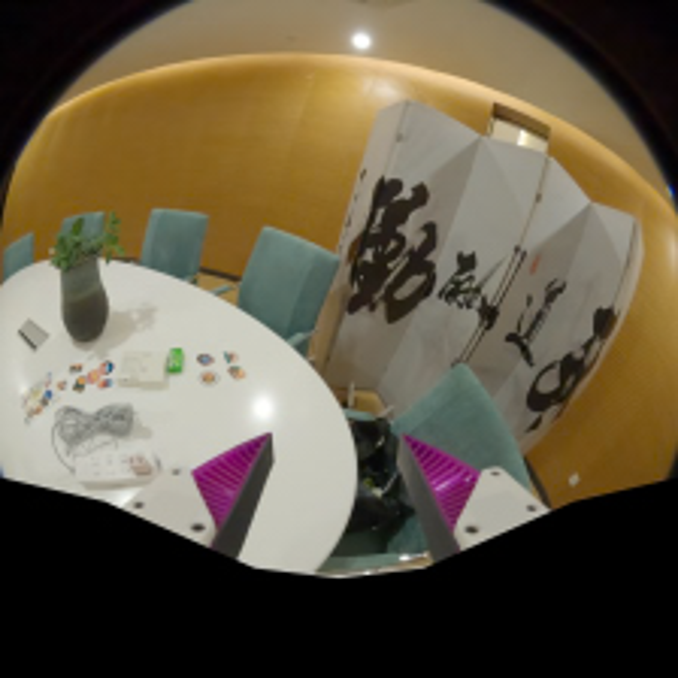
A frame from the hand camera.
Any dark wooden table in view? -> No
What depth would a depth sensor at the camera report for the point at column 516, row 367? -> ~124 centimeters
